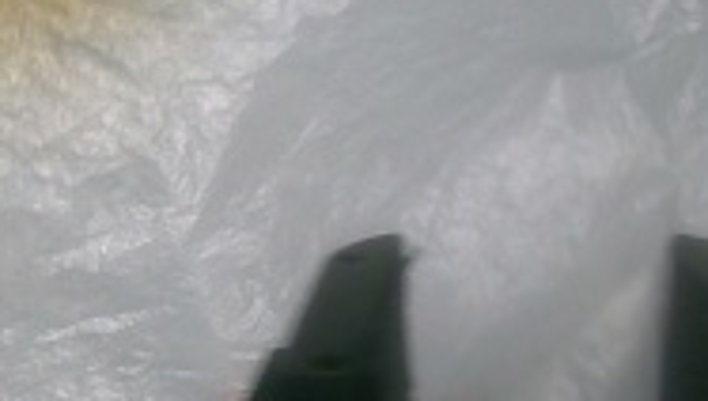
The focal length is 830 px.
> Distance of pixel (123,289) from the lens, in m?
roughly 0.145 m
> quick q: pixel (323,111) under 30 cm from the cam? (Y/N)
Y
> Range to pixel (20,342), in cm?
roughly 14.2 cm
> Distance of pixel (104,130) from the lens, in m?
roughly 0.164 m
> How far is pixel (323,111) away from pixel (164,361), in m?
roughly 0.062 m
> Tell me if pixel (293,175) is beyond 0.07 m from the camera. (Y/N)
Y
